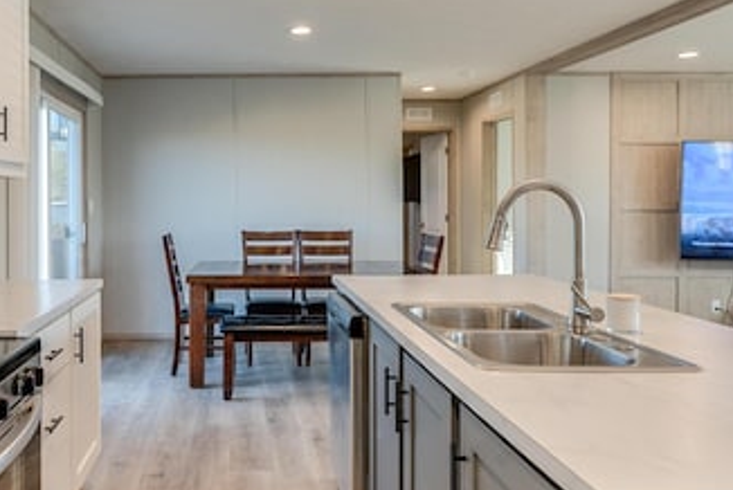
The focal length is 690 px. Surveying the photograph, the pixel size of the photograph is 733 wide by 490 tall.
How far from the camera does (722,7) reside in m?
3.99

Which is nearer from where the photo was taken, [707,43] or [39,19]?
[39,19]

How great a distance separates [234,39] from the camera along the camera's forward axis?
450cm

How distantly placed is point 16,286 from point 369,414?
1.41 metres

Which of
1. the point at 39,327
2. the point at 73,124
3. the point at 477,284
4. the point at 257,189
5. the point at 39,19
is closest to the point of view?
the point at 39,327

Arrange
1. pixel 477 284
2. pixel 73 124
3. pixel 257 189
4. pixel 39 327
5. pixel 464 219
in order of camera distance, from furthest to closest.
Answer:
pixel 464 219 > pixel 257 189 > pixel 73 124 > pixel 477 284 > pixel 39 327

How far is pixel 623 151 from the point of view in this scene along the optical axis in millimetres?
6337

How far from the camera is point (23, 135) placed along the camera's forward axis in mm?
2452

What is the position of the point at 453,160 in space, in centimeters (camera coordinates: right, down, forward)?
(92, -97, 810)

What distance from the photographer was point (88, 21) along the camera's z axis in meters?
3.82

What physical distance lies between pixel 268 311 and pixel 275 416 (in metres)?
0.88

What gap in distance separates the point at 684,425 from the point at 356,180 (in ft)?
16.3

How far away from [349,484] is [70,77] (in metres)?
3.23

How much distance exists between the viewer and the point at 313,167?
19.6 feet

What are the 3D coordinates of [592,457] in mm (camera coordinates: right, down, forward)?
(290, 282, 1027)

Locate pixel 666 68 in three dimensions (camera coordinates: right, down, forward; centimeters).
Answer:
(237, -146, 612)

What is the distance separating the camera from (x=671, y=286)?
646 cm

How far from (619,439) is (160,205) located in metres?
5.13

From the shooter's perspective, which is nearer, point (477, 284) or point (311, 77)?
point (477, 284)

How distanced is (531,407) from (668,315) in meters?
1.23

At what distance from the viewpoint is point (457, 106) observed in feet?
26.0

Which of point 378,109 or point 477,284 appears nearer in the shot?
point 477,284

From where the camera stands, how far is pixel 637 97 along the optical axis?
6.32 meters
